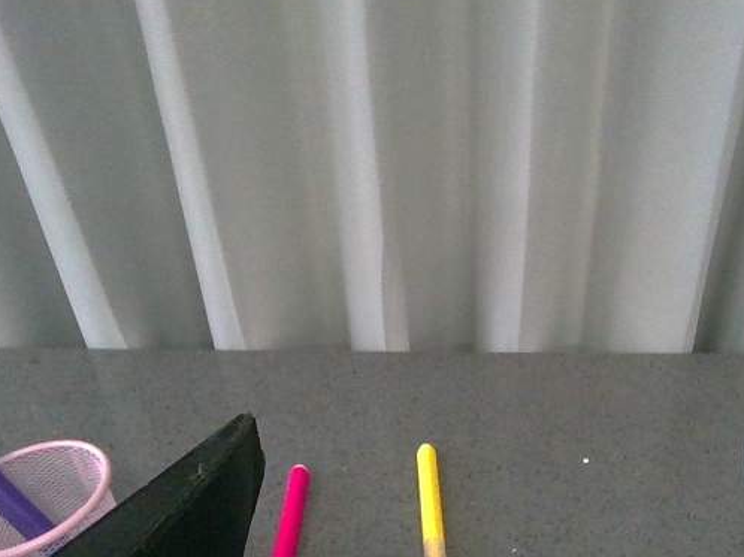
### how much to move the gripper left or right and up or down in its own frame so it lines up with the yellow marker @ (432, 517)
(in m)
left 0.020 meters, then down 0.284 meters

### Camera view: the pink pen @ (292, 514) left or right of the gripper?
left

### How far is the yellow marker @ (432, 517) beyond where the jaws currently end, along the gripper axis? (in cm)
about 22.0 centimeters

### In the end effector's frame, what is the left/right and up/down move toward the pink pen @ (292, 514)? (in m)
left 0.123 meters, then down 0.285 meters

